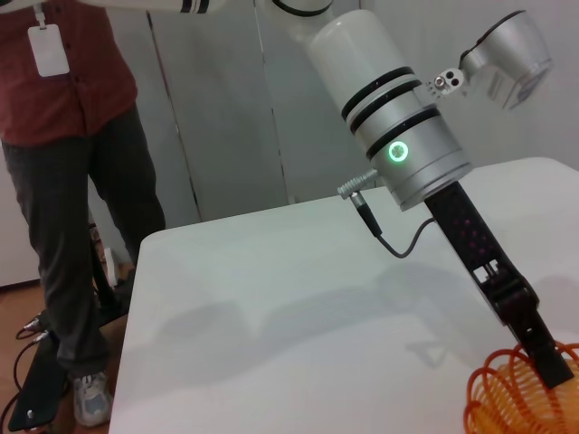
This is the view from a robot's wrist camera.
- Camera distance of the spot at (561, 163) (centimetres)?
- 84.7 centimetres
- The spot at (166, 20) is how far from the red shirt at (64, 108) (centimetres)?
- 65.9 centimetres
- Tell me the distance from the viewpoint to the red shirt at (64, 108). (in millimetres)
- 1094 millimetres
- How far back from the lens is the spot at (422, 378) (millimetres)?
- 438 millimetres
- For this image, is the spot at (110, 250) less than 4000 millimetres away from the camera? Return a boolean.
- True
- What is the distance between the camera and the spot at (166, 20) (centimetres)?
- 163.4 centimetres
